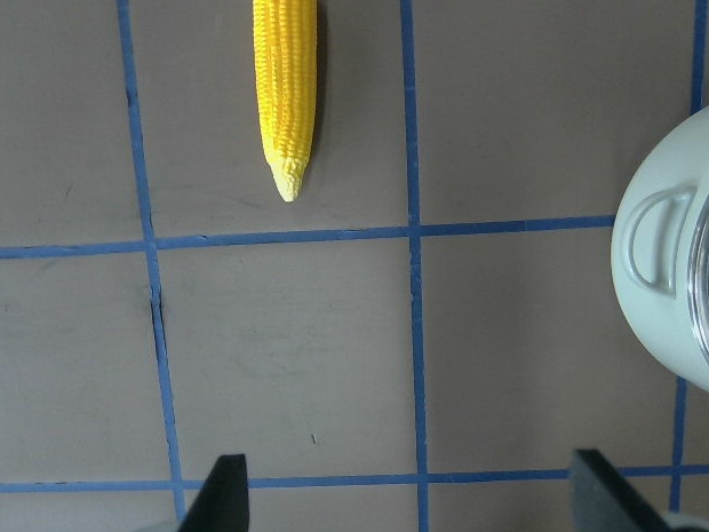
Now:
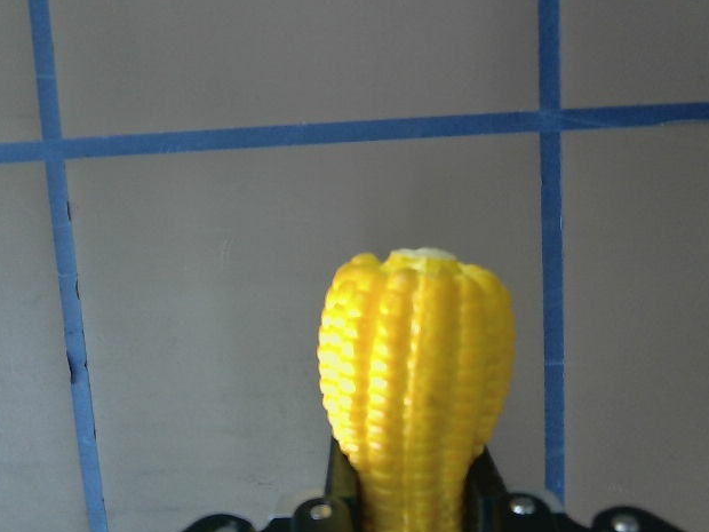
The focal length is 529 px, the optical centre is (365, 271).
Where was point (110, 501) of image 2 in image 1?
[151, 183]
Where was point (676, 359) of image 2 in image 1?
[480, 85]
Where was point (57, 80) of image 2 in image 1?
out of view
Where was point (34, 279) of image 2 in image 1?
[106, 42]
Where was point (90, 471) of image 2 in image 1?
[139, 164]
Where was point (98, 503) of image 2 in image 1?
[144, 184]
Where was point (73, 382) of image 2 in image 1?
[129, 107]
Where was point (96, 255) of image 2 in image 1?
[143, 27]
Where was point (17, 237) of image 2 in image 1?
[96, 16]
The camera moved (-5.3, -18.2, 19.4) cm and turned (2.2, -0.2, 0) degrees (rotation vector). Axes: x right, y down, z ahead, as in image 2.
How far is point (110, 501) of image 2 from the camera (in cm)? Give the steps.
Same point in image 1: (151, 183)
Lens distortion: small
With the camera's turn undone = (151, 183) rotated by (-2.2, 0.2, 0) degrees = (154, 204)
Shift in y = 204 - 501 = -297 px
Pixels from centre = 204 - 271 = -67 px
Depth = (focal length * move down - pixels from centre * move ahead) / shift = (529 * (-18.2) - (-67) * 19.4) / (-297) = (-9627.8 - (-1299.8)) / (-297) = -8328 / (-297) = 28.0 cm
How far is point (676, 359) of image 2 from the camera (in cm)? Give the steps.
Same point in image 1: (480, 85)
Lens distortion: small
With the camera's turn undone = (480, 85) rotated by (-2.2, 0.2, 0) degrees = (480, 107)
Shift in y = 107 - 359 = -252 px
Pixels from centre = 107 - 271 = -164 px
Depth = (focal length * move down - pixels from centre * move ahead) / shift = (529 * (-18.2) - (-164) * 19.4) / (-252) = (-9627.8 - (-3181.6)) / (-252) = -6446.2 / (-252) = 25.6 cm
